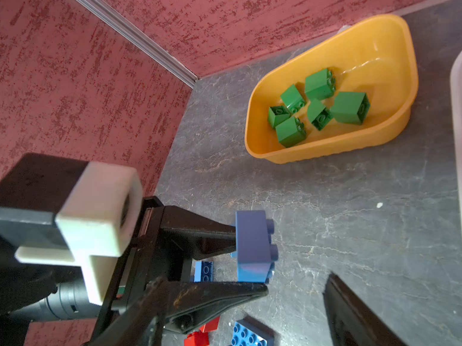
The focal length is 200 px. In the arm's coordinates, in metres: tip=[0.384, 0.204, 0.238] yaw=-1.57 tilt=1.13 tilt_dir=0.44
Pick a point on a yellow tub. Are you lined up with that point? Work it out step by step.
Yellow tub: pixel (368, 55)
Where the gripper would land if lowered vertically: (364, 288)
Gap right in the image ≈ 0.089 m
Gap up in the image ≈ 0.295 m
Image right, in the arm's axes = (cos(yaw), sin(yaw)) = (cos(-1.57), sin(-1.57)) = (0.001, -1.000)
Image up, in the arm's axes = (-sin(yaw), cos(yaw)) = (1.000, 0.001)
Move = gap right * image right + gap up * image up = 0.089 * (0.001, -1.000) + 0.295 * (1.000, 0.001) = (0.295, -0.089) m
Goal = tip + move = (0.384, 0.204) + (0.295, -0.089) = (0.679, 0.115) m
Distance to move = sqrt(0.295^2 + (-0.089)^2) = 0.308 m
Lined up (within 0.02 m)? 0.308 >= 0.02, so no
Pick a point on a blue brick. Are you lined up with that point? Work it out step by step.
Blue brick: pixel (256, 250)
Where the gripper would land if lowered vertically: (364, 288)
Gap right in the image ≈ -0.009 m
Gap up in the image ≈ 0.020 m
Image right, in the arm's axes = (cos(yaw), sin(yaw)) = (cos(-1.57), sin(-1.57)) = (0.001, -1.000)
Image up, in the arm's axes = (-sin(yaw), cos(yaw)) = (1.000, 0.001)
Move = gap right * image right + gap up * image up = -0.009 * (0.001, -1.000) + 0.020 * (1.000, 0.001) = (0.020, 0.009) m
Goal = tip + move = (0.384, 0.204) + (0.020, 0.009) = (0.404, 0.213) m
Distance to move = sqrt(0.020^2 + 0.009^2) = 0.022 m
Lined up (within 0.02 m)? 0.022 >= 0.02, so no
